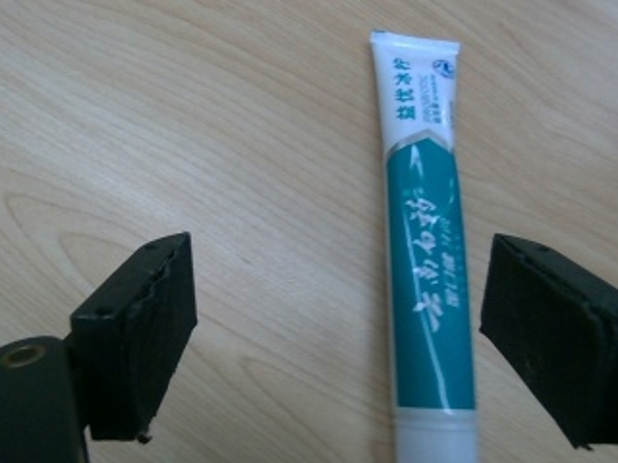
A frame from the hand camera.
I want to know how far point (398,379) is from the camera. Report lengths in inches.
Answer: 6.0 inches.
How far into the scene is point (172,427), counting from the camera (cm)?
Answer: 15.3 centimetres.
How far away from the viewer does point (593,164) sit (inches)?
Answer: 8.6 inches.
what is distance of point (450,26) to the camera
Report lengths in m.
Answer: 0.232 metres.
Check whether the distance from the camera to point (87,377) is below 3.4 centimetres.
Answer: No.
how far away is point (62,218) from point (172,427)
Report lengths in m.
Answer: 0.094 metres.
